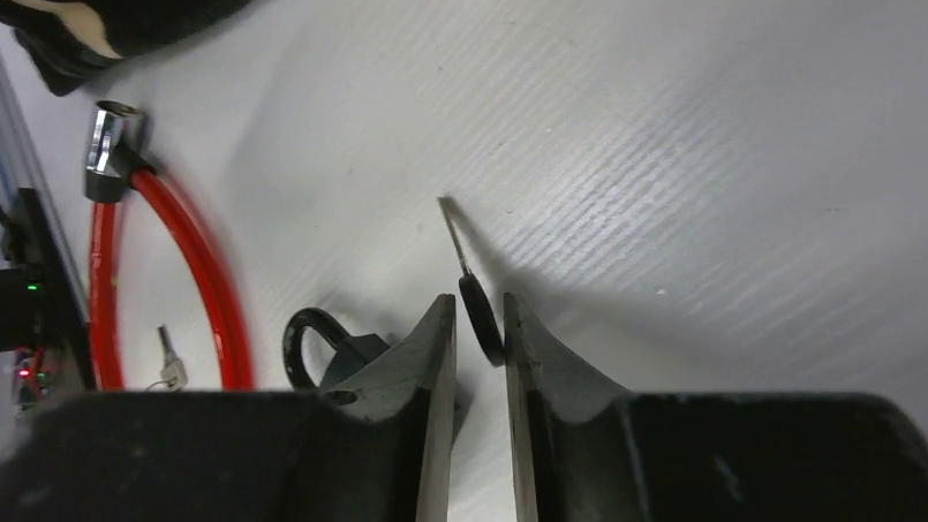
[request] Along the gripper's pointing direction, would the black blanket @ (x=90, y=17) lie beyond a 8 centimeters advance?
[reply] Yes
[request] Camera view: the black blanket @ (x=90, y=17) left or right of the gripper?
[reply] Left!
